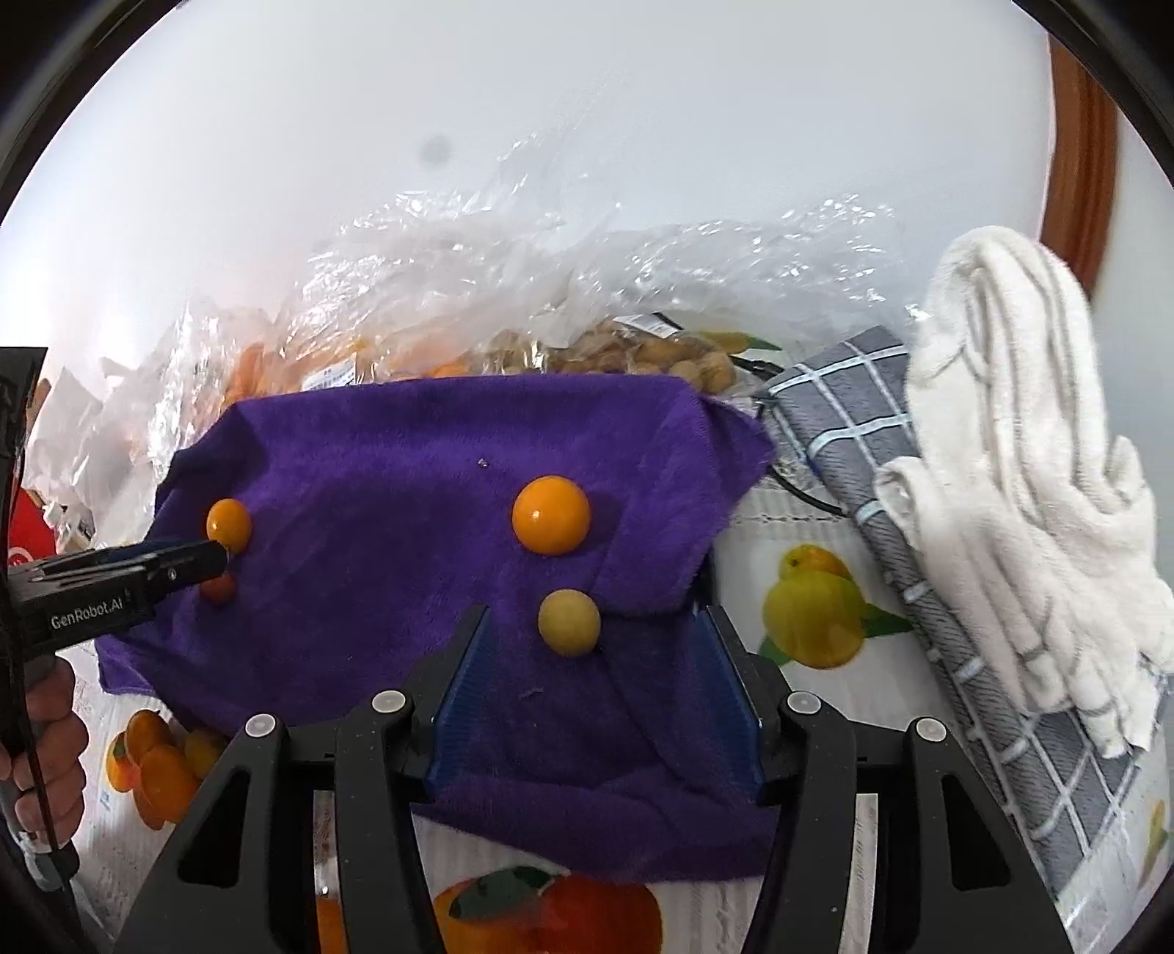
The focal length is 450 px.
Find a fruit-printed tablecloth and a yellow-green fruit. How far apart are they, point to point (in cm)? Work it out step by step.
Fruit-printed tablecloth: at (815, 616), depth ≈ 17.8 cm
Yellow-green fruit: at (569, 623), depth ≈ 15.8 cm
Gap across the image ≈ 10.6 cm
Depth gap = 17.8 − 15.8 = 2.0 cm
Straight-line distance = √(gap across the image² + depth gap²) = √(10.6² + 2.0²) = 10.8 cm
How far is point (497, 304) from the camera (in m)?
0.25
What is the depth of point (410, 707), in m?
0.07
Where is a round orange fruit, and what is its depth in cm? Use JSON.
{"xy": [551, 514], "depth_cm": 18.6}
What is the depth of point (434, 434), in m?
0.26
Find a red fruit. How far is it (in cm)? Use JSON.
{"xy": [219, 589], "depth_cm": 17.8}
